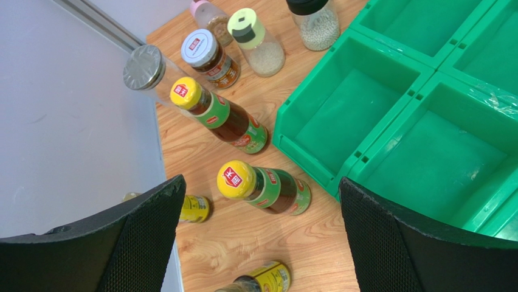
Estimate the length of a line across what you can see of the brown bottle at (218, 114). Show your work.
True span ≈ 4.2 cm
Opposite edges: (208, 129), (229, 101)
Apparent span = √((229 − 208)² + (129 − 101)²) = 35 px
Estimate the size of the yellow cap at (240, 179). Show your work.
True span ≈ 3.3 cm
Opposite edges: (217, 179), (256, 179)
Apparent span = 256 − 217 = 39 px
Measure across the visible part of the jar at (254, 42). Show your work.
True span ≈ 5.3 cm
Opposite edges: (241, 51), (270, 33)
Apparent span = √((270 − 241)² + (51 − 33)²) = 34 px
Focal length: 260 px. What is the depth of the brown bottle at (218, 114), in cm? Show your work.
Depth = focal length × true span ÷ apparent span = 260 × 4.2 ÷ 35 = 31.2 cm
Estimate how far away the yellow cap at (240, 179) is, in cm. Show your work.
Depth = focal length × true span ÷ apparent span = 260 × 3.3 ÷ 39 = 22.0 cm
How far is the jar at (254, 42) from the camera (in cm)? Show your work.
Depth = focal length × true span ÷ apparent span = 260 × 5.3 ÷ 34 = 40.5 cm
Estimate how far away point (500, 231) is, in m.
0.229
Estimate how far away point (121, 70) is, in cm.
56.7
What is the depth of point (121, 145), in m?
0.481
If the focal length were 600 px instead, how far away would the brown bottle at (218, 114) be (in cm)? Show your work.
Depth = focal length × true span ÷ apparent span = 600 × 4.2 ÷ 35 = 72.0 cm
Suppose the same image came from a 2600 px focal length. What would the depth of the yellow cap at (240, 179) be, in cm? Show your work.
Depth = focal length × true span ÷ apparent span = 2600 × 3.3 ÷ 39 = 220.0 cm
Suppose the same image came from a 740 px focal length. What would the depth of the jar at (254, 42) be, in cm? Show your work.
Depth = focal length × true span ÷ apparent span = 740 × 5.3 ÷ 34 = 115.4 cm
